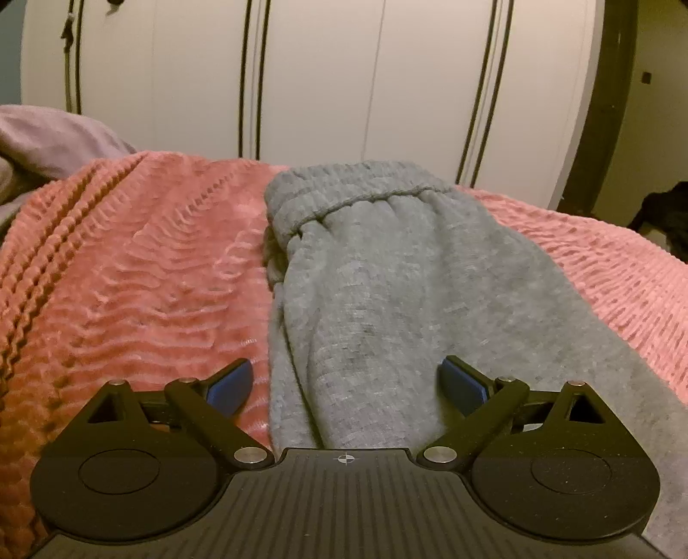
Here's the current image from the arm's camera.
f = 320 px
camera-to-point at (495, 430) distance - 6.9 cm
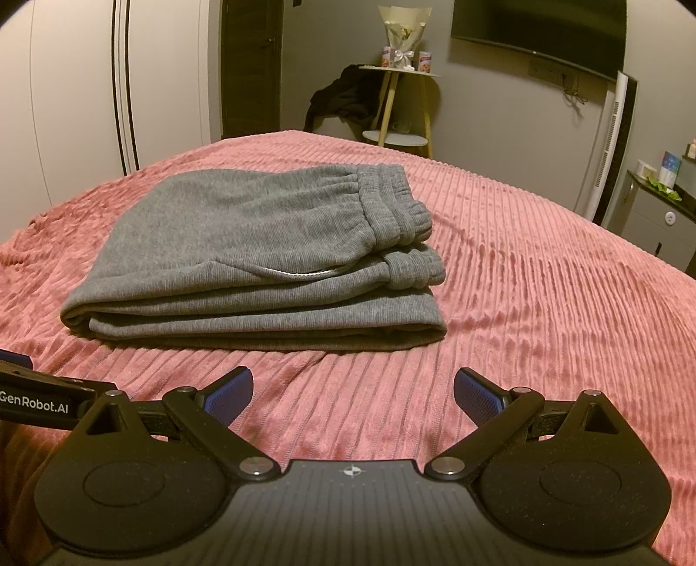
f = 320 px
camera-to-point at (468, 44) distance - 134.7 cm
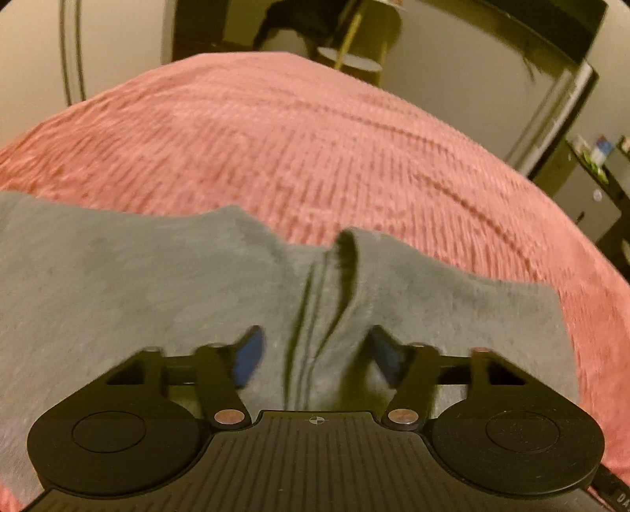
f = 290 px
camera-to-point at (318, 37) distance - 132.9 cm
